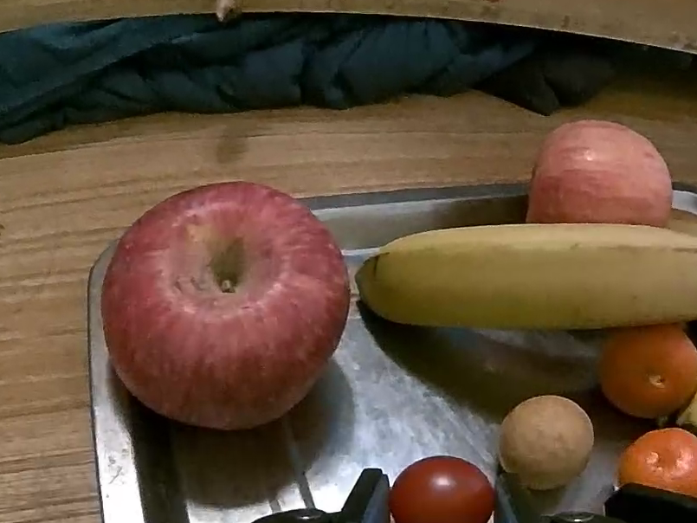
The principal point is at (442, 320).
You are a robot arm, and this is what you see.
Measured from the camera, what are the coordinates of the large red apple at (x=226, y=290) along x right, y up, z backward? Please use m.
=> (-0.052, 0.011, -0.150)
